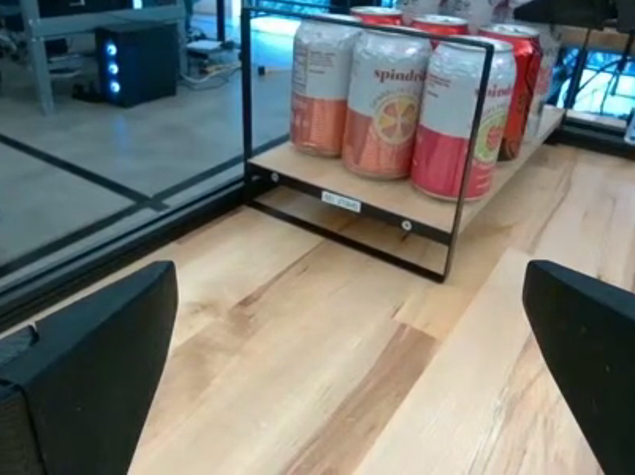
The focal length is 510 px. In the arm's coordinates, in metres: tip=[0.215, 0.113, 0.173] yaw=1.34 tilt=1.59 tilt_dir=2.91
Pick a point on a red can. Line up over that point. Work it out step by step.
Red can: at (526, 37)
Where the gripper would land: below the image
Gap right in the image: about 0.174 m
Gap up in the image: about 0.353 m
Image right, in the arm's axes = (cos(yaw), sin(yaw)) = (cos(1.34), sin(1.34)) = (0.229, 0.973)
Image up, in the arm's axes = (-sin(yaw), cos(yaw)) = (-0.973, 0.229)
Move = gap right * image right + gap up * image up = 0.174 * (0.229, 0.973) + 0.353 * (-0.973, 0.229) = (-0.304, 0.250) m
New position = tip + move = (0.215, 0.113) + (-0.304, 0.250) = (-0.089, 0.363) m
Distance to move = sqrt((-0.304)^2 + 0.250^2) = 0.394 m
Lined up to begin with (within 0.02 m)? 0.394 >= 0.02, so no
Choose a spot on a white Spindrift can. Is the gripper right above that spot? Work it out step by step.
White Spindrift can: at (325, 40)
Where the gripper would land: below the image
Gap right in the image: about 0.003 m
Gap up in the image: about 0.332 m
Image right, in the arm's axes = (cos(yaw), sin(yaw)) = (cos(1.34), sin(1.34)) = (0.229, 0.973)
Image up, in the arm's axes = (-sin(yaw), cos(yaw)) = (-0.973, 0.229)
Move = gap right * image right + gap up * image up = 0.003 * (0.229, 0.973) + 0.332 * (-0.973, 0.229) = (-0.322, 0.079) m
New position = tip + move = (0.215, 0.113) + (-0.322, 0.079) = (-0.107, 0.192) m
Distance to move = sqrt((-0.322)^2 + 0.079^2) = 0.332 m
Lined up (within 0.02 m)? 0.332 >= 0.02, so no
